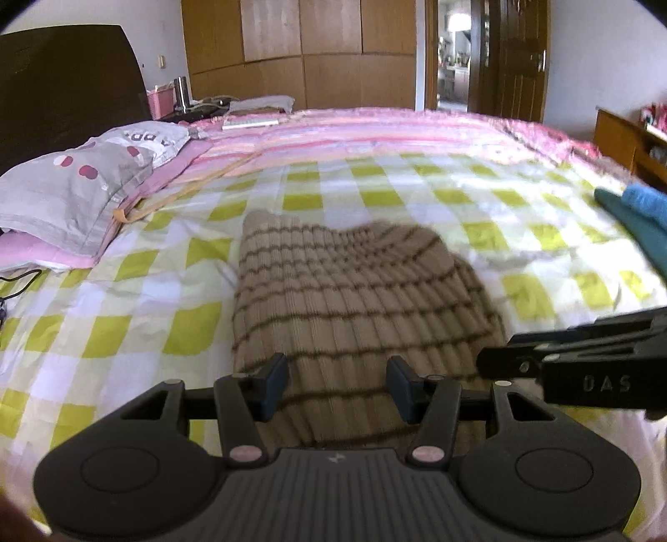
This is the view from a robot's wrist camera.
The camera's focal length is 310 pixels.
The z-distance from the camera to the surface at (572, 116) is one hundred sixty centimetres.
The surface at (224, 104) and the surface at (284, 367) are one hundred sixty-six centimetres apart.
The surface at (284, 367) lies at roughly thirteen centimetres from the camera.
